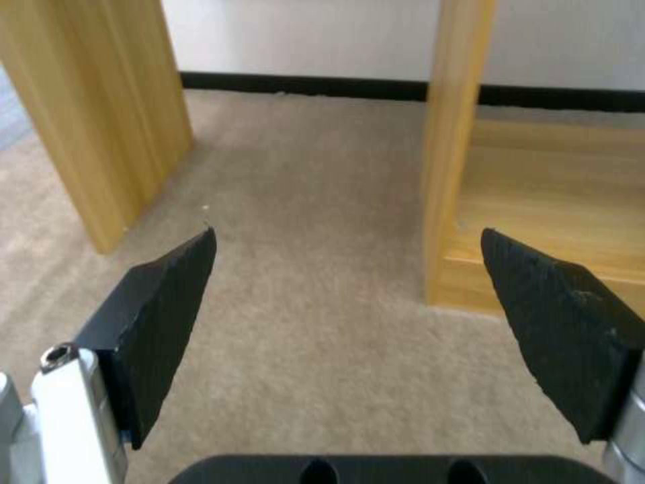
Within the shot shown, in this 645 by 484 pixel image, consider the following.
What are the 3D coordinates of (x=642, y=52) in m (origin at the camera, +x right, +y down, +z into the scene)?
(0.879, -0.398, 0.885)

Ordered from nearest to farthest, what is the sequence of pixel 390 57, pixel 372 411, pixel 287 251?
pixel 372 411 → pixel 287 251 → pixel 390 57

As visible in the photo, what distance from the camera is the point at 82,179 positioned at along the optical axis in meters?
0.615

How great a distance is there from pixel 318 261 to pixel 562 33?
2.841 feet

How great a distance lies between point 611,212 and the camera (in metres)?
0.555

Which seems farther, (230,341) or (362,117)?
(362,117)

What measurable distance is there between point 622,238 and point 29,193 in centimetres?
134.3

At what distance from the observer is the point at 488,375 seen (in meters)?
0.496

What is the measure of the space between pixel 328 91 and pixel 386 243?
0.565 metres

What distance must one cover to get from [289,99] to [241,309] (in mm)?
703

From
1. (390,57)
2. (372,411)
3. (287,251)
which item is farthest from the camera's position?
(390,57)

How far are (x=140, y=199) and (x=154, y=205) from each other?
4.3 centimetres

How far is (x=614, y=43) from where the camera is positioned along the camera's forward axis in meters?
0.889

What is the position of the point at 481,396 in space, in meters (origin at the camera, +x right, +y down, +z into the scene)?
(0.234, 0.167, 0.478)

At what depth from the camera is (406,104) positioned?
1058 mm

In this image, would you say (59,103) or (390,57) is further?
(390,57)

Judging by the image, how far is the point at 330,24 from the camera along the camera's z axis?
3.218ft

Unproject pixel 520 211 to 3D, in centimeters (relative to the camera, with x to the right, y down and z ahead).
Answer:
(34.9, -4.5, 57.0)

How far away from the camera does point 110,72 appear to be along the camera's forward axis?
656mm

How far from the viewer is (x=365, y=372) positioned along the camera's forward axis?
1.669 feet

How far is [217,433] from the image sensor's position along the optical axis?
46.1 centimetres

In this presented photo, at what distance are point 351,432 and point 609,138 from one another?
71.7 cm
